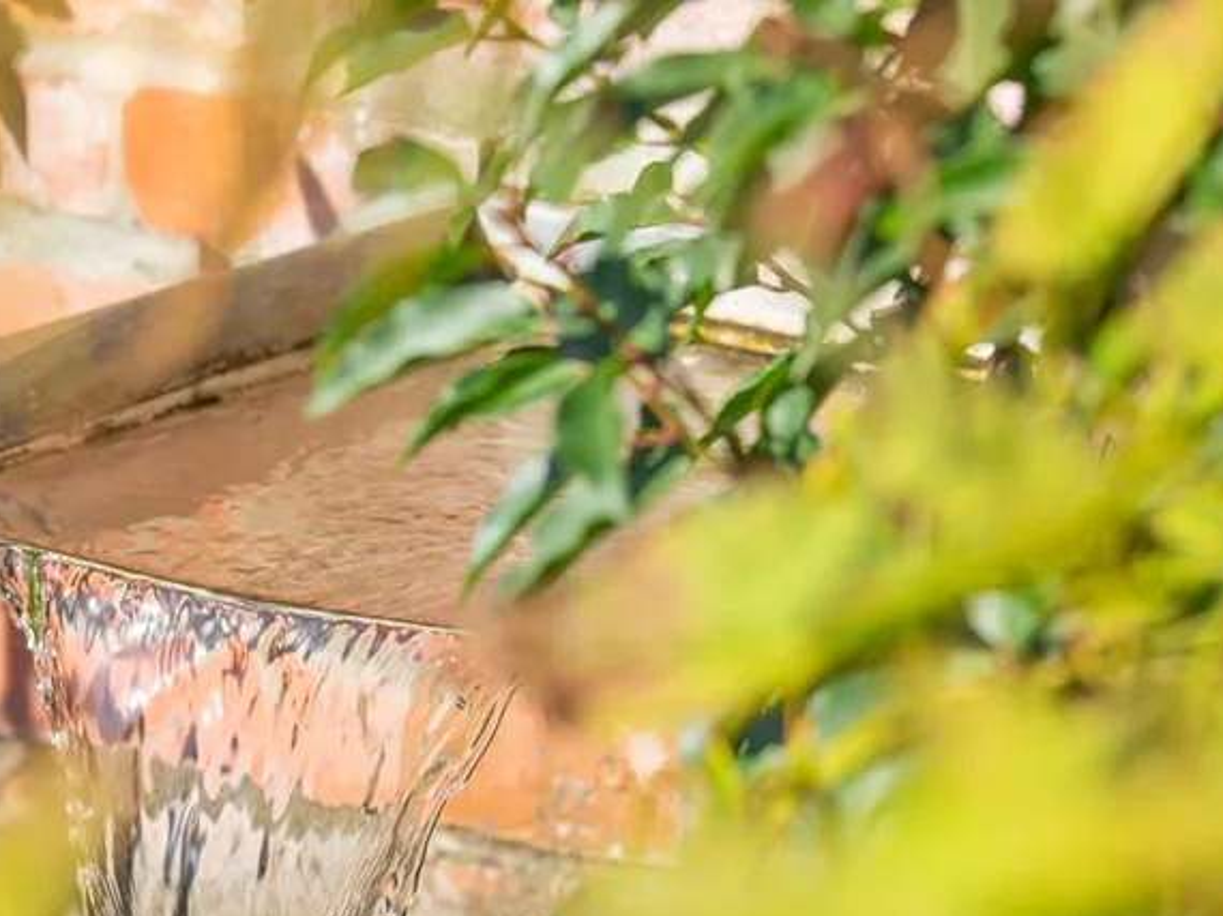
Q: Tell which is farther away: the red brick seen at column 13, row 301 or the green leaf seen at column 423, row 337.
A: the red brick
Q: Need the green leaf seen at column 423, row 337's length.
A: 0.07 m
